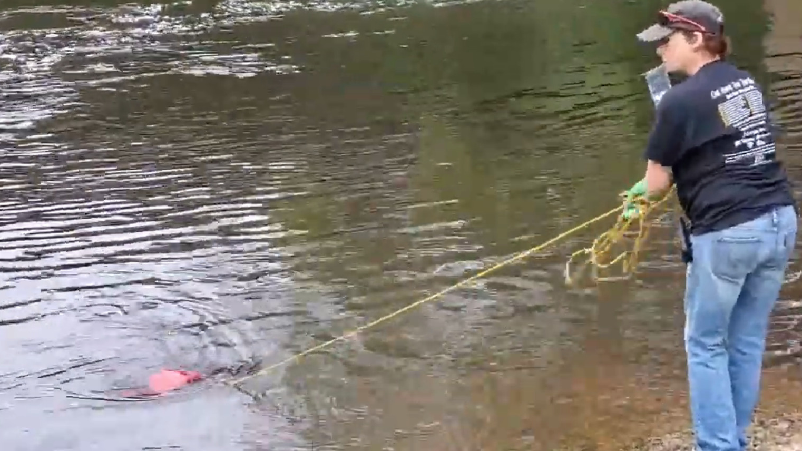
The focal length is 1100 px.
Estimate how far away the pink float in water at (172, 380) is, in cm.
640.2
